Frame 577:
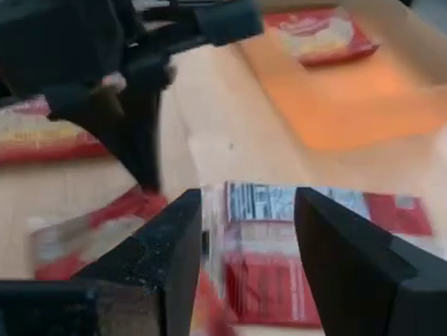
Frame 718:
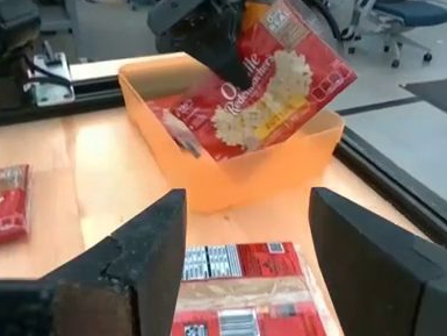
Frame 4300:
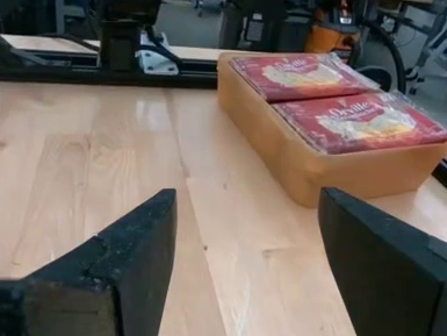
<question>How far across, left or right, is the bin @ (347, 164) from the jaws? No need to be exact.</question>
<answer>Right 11 centimetres</answer>
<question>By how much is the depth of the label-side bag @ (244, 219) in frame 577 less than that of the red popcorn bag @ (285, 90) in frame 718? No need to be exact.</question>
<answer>7 centimetres</answer>
